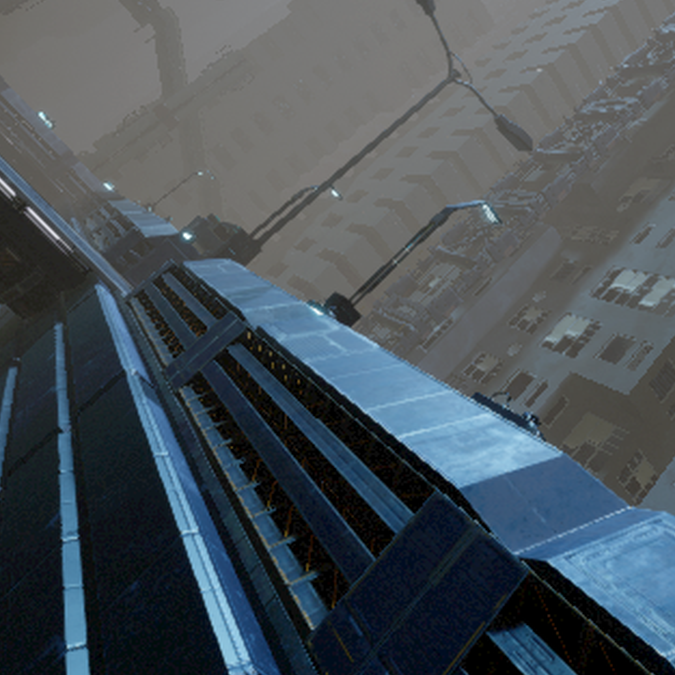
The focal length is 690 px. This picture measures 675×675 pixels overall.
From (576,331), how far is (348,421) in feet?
76.5

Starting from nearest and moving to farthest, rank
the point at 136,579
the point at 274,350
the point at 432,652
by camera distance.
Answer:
the point at 432,652
the point at 136,579
the point at 274,350

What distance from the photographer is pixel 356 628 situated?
4.39 m

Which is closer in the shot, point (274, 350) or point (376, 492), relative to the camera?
point (376, 492)

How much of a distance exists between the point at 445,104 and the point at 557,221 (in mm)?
32863

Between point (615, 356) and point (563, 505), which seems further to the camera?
point (615, 356)

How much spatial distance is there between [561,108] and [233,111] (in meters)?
37.1

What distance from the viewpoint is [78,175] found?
48.0 meters

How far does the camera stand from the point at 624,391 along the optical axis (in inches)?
917

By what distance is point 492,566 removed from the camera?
3995 mm

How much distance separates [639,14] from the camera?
5438 cm

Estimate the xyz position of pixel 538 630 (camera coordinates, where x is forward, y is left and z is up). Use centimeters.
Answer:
(381, -108, -149)

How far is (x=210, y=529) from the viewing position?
598 centimetres

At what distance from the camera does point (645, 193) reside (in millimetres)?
30807

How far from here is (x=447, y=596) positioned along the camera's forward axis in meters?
4.08

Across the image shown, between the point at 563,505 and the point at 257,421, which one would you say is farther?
the point at 257,421

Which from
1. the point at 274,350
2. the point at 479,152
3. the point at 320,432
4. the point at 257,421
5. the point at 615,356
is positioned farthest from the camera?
the point at 479,152

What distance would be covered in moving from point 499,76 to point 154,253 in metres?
49.9

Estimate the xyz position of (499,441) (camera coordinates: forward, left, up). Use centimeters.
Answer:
(536, -127, -76)

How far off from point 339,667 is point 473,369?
1051 inches

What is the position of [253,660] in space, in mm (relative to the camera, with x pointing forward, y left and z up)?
(4315, 395, -1707)

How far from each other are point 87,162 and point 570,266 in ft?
139

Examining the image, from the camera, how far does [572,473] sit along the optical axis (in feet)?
16.1
